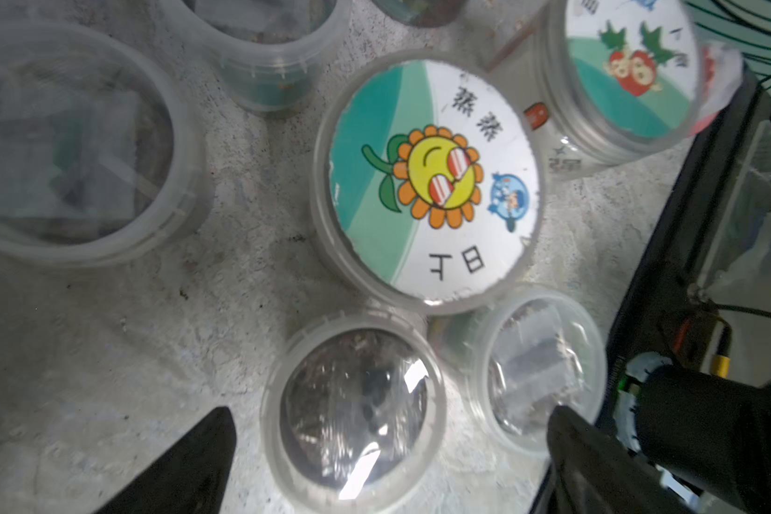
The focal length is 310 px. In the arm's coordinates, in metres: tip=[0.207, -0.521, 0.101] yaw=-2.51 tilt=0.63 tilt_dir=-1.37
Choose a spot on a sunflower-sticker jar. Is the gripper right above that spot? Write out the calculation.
Sunflower-sticker jar: at (427, 177)
Where the gripper would land: (370, 386)
Offset right in the picture ≈ 0.013 m
Offset up in the picture ≈ 0.070 m
Picture right, in the arm's axes = (cos(yaw), sin(yaw)) = (cos(-2.51), sin(-2.51)) = (-0.807, -0.590)
Picture up, in the arm's axes = (-sin(yaw), cos(yaw)) = (0.590, -0.807)
Move = offset right × picture right + offset up × picture up = 0.013 × (-0.807, -0.590) + 0.070 × (0.590, -0.807) = (0.031, -0.064) m
Goal = tip + move = (0.207, -0.521) + (0.031, -0.064) = (0.238, -0.585) m
Length of the move = √(0.031² + (-0.064)²) = 0.071 m
Lined up (within 0.02 m)? 0.071 ≥ 0.02, so no
